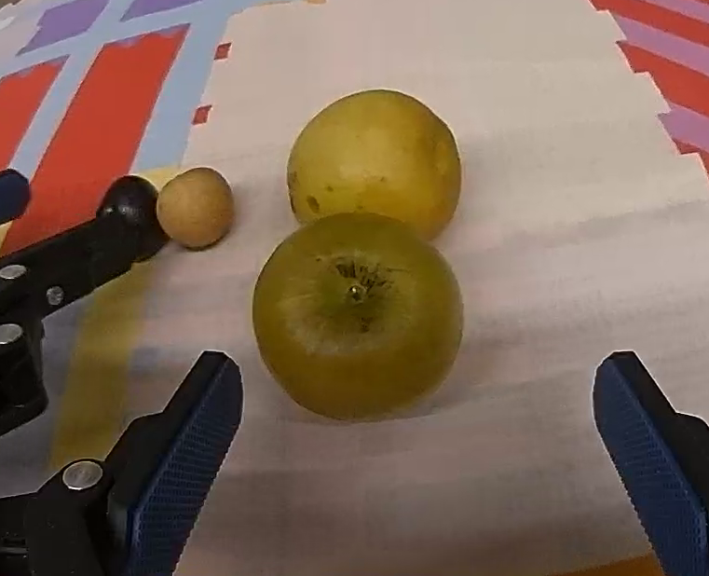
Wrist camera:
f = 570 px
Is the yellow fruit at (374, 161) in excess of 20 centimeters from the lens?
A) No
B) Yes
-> A
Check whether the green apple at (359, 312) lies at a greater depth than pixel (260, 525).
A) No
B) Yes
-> A
